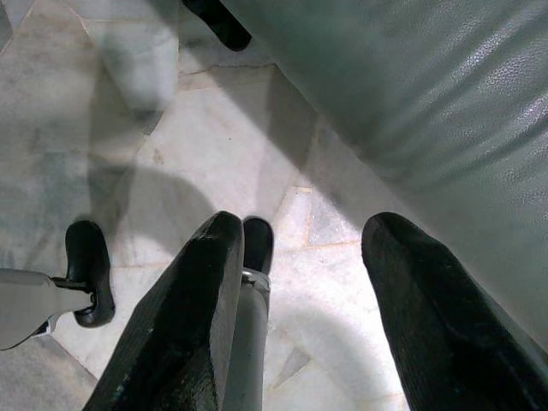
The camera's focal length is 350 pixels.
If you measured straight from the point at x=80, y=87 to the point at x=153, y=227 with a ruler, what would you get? 294 millimeters
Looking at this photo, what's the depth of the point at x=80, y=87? 649 millimeters
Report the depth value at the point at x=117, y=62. 648 millimeters
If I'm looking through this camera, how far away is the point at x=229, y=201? 661 millimeters
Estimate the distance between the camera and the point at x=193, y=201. 661 millimeters
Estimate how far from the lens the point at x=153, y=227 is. 660 millimeters
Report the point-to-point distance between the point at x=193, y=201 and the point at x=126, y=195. 126 millimeters
